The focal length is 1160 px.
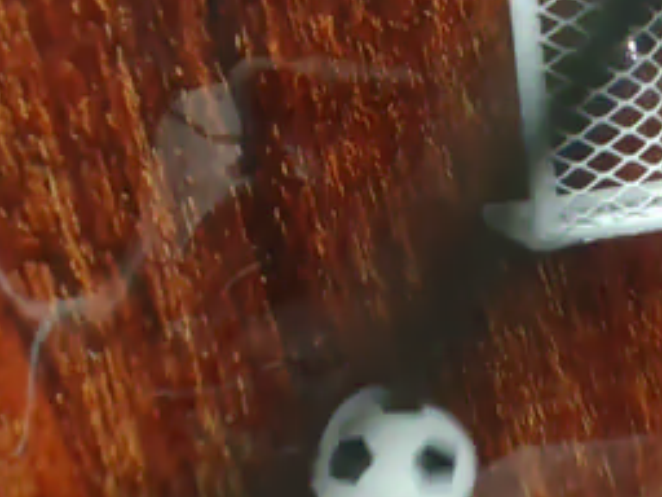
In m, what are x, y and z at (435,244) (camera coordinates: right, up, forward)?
(0.024, 0.001, 0.271)

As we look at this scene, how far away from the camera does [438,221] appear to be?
0.270 metres

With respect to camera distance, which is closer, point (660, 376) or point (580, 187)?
point (580, 187)

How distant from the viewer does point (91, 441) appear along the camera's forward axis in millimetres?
270

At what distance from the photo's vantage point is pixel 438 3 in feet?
0.871

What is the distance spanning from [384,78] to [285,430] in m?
0.084

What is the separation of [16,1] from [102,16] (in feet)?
0.058

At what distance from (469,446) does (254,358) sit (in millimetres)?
55

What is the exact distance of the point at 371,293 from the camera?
271 millimetres

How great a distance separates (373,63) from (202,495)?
0.107m

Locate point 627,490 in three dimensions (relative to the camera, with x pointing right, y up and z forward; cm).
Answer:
(7.2, -5.9, 27.9)

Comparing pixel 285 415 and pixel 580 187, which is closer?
pixel 580 187

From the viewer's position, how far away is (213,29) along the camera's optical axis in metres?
0.263

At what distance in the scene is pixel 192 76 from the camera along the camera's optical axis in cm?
26.4

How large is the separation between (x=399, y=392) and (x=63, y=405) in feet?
0.250

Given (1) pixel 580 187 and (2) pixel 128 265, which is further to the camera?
(2) pixel 128 265

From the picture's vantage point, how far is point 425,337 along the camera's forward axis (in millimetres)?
273

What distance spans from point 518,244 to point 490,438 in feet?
0.155

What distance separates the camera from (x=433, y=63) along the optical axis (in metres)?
0.267

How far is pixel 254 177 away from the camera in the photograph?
267mm

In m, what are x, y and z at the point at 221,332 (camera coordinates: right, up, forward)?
(-0.025, -0.019, 0.270)
